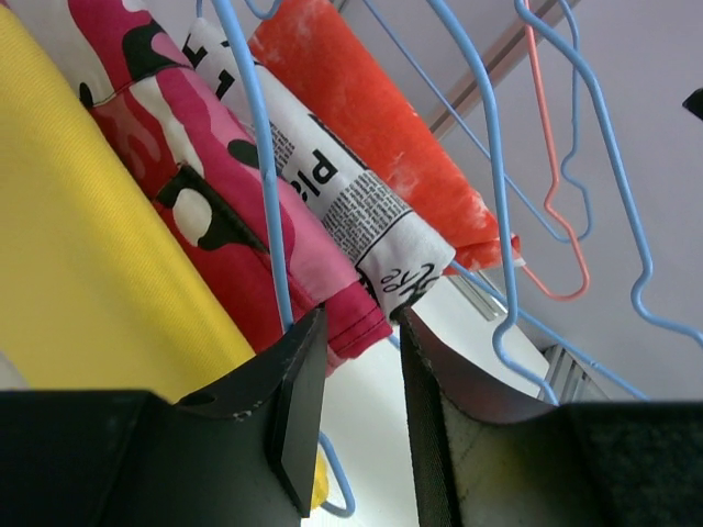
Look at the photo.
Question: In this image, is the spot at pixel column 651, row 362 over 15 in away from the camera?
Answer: yes

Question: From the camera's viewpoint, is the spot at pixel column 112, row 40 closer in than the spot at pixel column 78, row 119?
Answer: no

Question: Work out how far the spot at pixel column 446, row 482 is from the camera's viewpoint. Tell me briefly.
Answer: Approximately 2.5 in.

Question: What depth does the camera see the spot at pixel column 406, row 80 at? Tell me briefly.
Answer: It's roughly 28.0 in from the lens.

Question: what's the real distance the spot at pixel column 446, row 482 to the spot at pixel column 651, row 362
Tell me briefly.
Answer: Just about 33.0 in.

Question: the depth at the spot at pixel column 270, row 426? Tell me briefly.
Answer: The depth is 2.8 in.

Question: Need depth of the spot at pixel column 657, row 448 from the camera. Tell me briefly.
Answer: Somewhere near 1.2 in.

